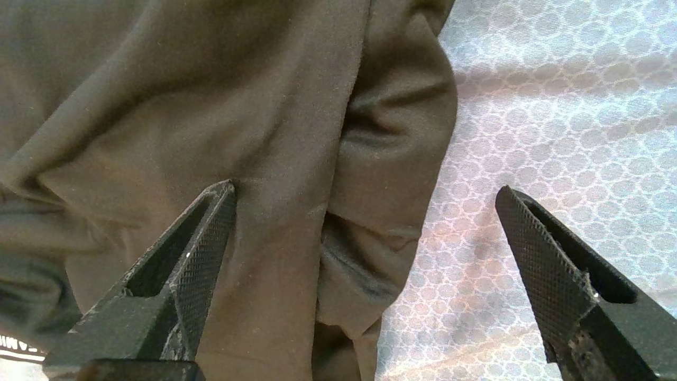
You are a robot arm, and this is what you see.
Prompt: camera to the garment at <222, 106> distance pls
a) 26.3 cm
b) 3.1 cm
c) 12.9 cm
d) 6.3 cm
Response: c

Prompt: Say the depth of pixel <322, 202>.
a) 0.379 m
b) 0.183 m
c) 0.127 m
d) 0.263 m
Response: c

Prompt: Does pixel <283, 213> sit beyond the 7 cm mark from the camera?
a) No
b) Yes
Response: b

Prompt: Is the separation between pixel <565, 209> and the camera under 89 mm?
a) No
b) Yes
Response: a

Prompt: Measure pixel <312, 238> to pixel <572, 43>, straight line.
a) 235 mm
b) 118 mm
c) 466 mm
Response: b

